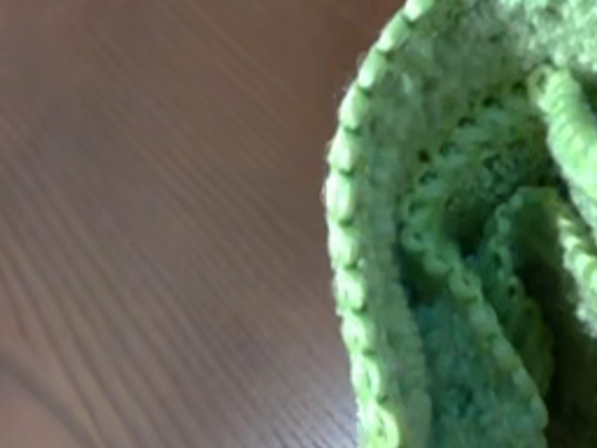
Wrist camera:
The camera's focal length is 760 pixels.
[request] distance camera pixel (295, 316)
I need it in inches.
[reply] About 9.5 in.
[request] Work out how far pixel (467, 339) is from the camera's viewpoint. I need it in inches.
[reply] About 3.0 in.
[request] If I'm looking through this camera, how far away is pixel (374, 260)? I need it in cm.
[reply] About 7.3 cm.
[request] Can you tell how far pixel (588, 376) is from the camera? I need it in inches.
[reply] About 3.3 in.
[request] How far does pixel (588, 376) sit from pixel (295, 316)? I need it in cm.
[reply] About 16.1 cm.
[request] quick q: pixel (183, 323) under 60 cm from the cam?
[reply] Yes.
